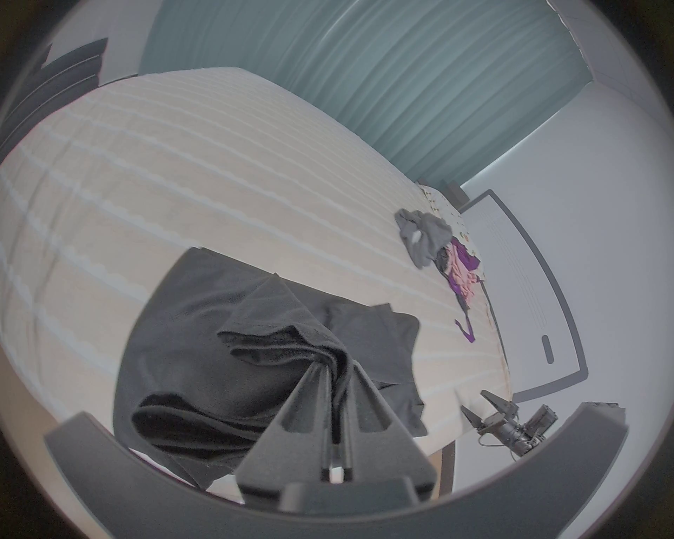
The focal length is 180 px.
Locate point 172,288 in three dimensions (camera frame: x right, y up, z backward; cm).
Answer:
(-16.3, -1.8, -14.4)

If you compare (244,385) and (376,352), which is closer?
(244,385)

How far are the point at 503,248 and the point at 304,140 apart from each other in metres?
1.351

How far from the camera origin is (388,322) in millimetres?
303

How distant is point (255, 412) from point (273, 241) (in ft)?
0.697

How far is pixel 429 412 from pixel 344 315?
27.4 cm

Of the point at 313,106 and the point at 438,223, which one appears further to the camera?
the point at 313,106

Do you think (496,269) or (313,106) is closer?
(313,106)

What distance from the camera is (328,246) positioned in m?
0.322

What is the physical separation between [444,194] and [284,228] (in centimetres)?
177.2

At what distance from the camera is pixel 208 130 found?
0.275 meters

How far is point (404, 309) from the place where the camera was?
0.373 m

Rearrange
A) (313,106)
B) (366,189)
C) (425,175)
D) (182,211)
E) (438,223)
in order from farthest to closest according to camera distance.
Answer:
(425,175) → (313,106) → (366,189) → (438,223) → (182,211)

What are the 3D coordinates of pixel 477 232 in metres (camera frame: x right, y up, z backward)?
(1.083, 0.290, -1.169)

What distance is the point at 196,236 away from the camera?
0.189 m

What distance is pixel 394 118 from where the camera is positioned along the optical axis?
1.113 meters

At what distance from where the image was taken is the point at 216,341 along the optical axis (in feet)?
0.470

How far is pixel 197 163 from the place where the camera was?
9.03 inches

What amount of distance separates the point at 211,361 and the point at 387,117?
5.478 feet

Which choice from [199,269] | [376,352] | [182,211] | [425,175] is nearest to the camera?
[199,269]

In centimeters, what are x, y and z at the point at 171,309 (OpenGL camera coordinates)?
(-15.8, -3.8, -13.6)

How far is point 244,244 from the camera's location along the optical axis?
227mm

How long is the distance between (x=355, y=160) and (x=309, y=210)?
481mm
